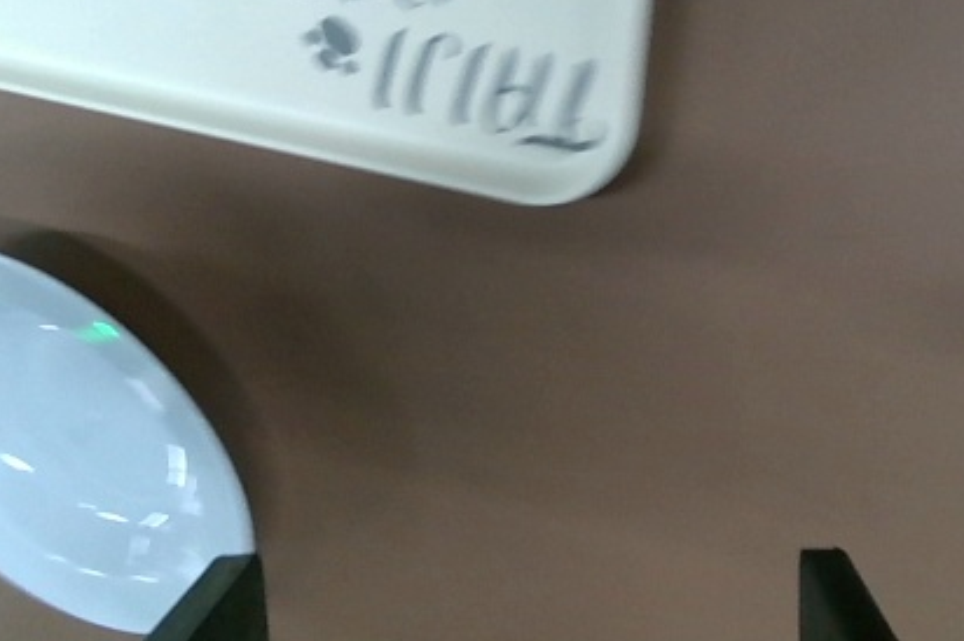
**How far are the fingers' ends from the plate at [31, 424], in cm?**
Close to 38.2 centimetres.

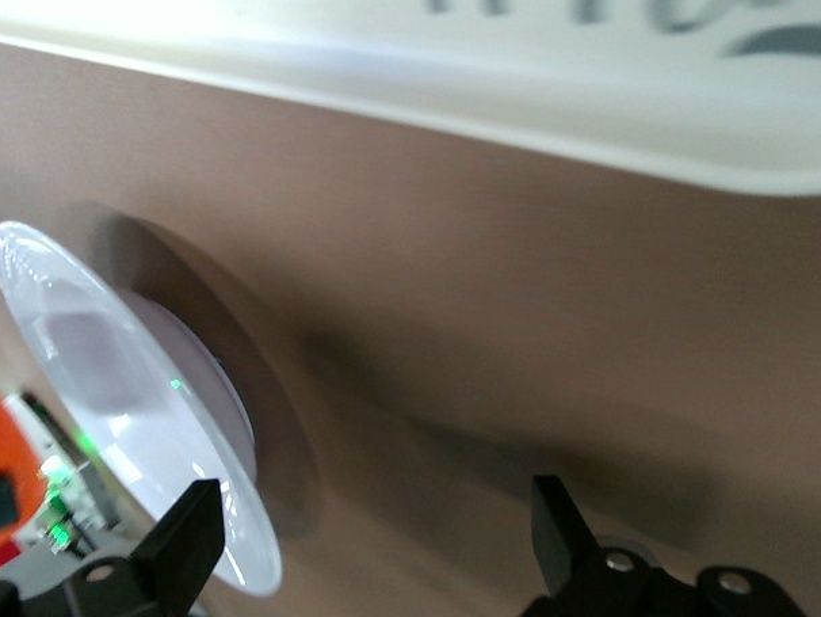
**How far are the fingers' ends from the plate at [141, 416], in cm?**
Close to 21.8 centimetres.

